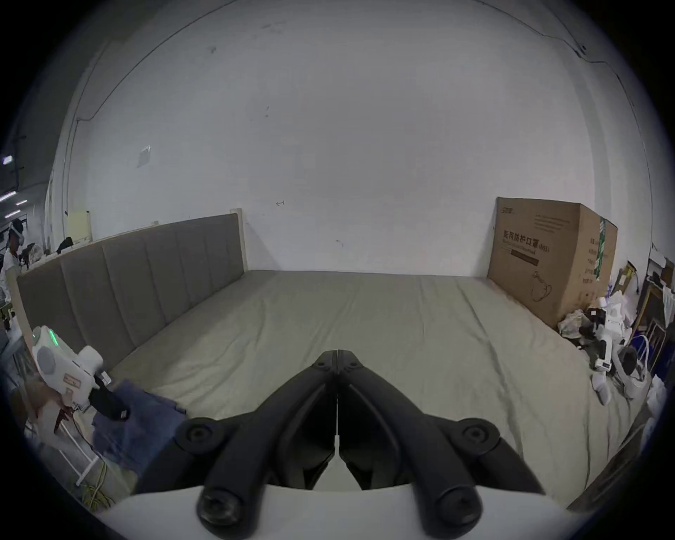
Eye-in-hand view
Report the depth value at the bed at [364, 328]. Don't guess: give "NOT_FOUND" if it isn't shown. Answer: 0.591 m, roughly.
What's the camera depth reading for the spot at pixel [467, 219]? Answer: Depth: 0.942 m.
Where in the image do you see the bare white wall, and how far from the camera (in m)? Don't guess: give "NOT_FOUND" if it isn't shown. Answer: [346, 146], 0.908 m
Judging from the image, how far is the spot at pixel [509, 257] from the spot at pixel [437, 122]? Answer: About 0.819 m apart.
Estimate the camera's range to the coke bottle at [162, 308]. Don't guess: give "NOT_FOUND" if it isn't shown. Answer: NOT_FOUND
